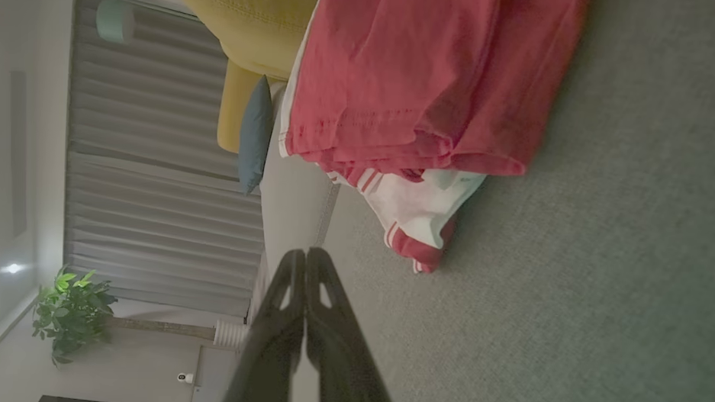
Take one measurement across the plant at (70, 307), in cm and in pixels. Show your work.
Real span ≈ 67.3 cm
Edge pixels: (55, 278), (89, 342)
Span in the image = √((89 - 55)² + (342 - 278)²) = 72 px
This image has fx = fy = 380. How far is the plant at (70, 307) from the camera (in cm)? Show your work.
Distance = focal length · real span / span in the image = 380 · 67.3 / 72 = 355.2 cm
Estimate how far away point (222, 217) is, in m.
4.034
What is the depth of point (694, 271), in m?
0.104
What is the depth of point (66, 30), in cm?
320.9
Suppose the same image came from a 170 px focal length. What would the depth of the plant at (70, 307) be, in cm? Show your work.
Distance = focal length · real span / span in the image = 170 · 67.3 / 72 = 158.9 cm
